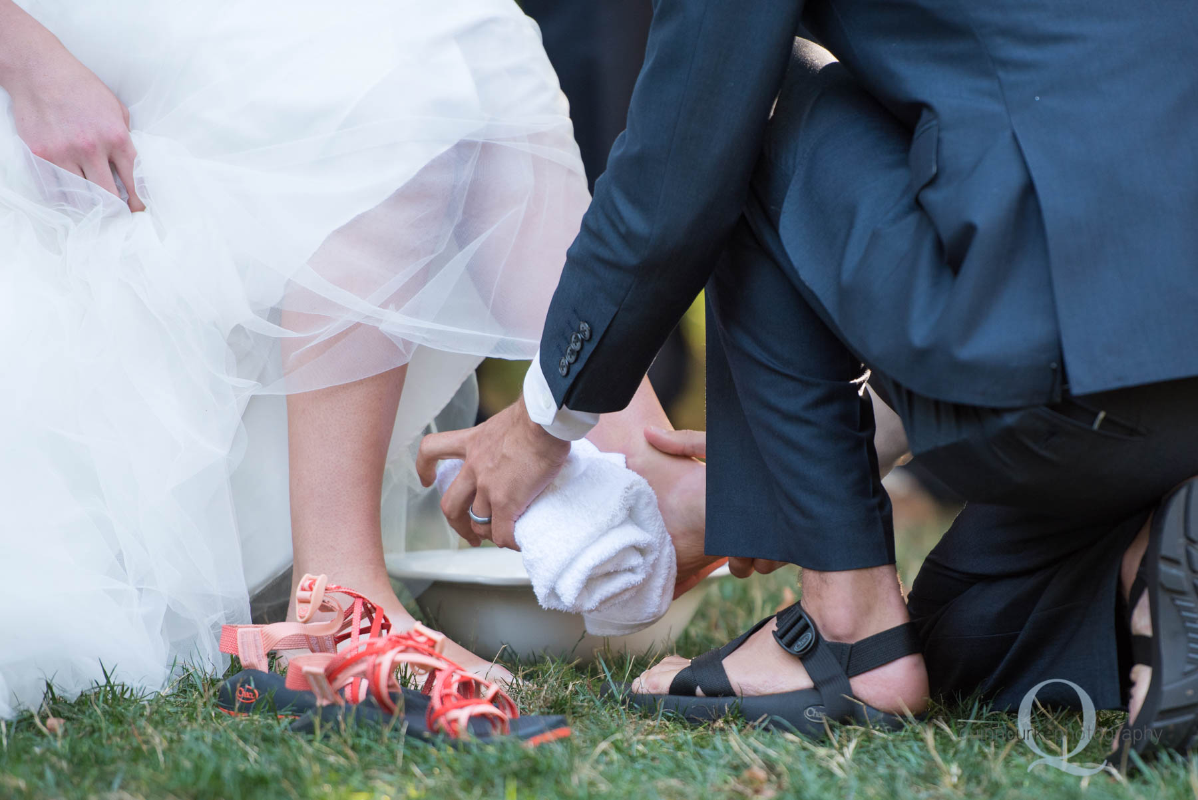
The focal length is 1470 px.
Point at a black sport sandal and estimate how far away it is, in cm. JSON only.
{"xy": [787, 703], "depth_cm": 123.7}
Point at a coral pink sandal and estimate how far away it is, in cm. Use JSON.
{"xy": [437, 699], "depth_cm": 113.2}
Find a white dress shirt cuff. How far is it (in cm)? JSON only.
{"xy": [550, 408], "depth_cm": 127.9}
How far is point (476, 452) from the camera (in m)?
1.421
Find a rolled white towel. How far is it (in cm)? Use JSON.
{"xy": [596, 543], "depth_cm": 137.7}
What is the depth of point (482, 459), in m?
1.410
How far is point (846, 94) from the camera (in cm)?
121.8
